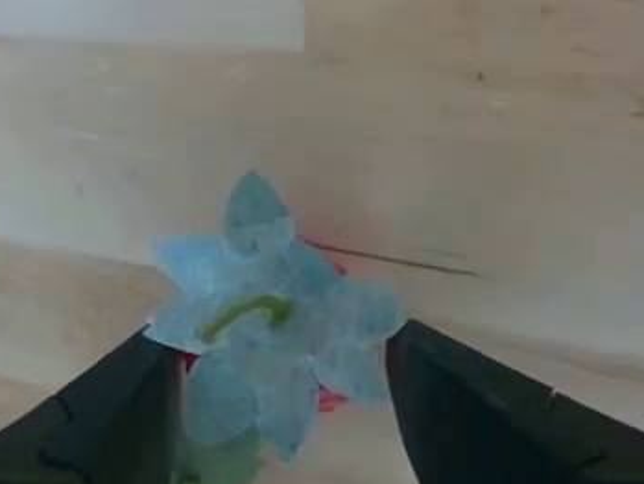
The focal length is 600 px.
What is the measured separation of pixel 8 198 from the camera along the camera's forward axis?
0.404 feet

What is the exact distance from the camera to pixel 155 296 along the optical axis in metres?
0.126

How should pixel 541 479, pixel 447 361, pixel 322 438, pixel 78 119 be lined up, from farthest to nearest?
pixel 322 438, pixel 78 119, pixel 447 361, pixel 541 479

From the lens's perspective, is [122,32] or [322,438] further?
[322,438]

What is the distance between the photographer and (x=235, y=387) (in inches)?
3.73

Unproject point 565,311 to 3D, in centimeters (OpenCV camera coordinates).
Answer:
(4.1, 1.2, 10.7)

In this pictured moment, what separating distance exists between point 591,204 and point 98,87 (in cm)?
8.6

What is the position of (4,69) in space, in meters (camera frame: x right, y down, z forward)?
(-0.061, -0.033, 0.109)

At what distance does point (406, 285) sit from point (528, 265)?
0.020m

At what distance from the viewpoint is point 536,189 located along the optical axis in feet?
0.325

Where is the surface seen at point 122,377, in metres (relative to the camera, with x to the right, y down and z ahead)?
(-0.026, 0.018, 0.076)

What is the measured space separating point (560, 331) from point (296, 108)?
0.059 metres

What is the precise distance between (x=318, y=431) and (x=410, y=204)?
0.057m

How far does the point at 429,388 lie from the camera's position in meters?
0.092

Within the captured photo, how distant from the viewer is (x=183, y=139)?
0.108m

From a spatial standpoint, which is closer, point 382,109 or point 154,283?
point 382,109

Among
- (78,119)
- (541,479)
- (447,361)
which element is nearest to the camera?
(541,479)

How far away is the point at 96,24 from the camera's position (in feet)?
0.333

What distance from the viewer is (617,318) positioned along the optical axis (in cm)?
10.6

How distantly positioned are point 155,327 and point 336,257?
0.116 ft

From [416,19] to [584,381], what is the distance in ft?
0.227

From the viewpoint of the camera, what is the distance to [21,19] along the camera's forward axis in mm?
104

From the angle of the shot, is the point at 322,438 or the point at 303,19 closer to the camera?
the point at 303,19
